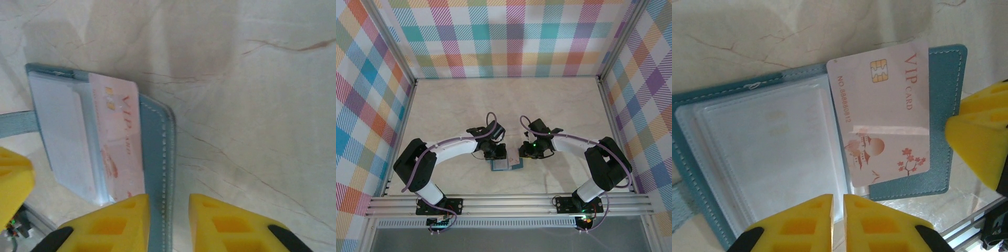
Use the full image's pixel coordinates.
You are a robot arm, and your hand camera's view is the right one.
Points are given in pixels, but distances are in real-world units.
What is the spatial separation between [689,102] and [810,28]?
2.62 inches

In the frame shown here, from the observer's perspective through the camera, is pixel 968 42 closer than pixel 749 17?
No

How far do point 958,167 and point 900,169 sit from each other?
0.360 feet

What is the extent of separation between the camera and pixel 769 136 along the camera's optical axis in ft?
0.353

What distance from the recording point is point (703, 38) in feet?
0.284

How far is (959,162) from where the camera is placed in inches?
8.08

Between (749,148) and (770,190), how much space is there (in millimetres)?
26

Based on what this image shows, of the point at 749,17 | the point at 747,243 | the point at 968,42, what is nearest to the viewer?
the point at 747,243

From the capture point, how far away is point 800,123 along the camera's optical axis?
0.370 ft

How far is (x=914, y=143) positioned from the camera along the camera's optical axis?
12.7 centimetres

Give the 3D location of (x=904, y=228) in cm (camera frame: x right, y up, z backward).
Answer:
(2.0, -3.1, -6.2)

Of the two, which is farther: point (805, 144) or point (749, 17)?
point (805, 144)

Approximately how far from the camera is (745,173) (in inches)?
4.16

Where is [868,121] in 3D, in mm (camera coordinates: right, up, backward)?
(18, 3, -119)

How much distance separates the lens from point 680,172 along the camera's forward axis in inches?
3.84

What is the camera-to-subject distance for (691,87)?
0.090 metres

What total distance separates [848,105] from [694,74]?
0.075 meters
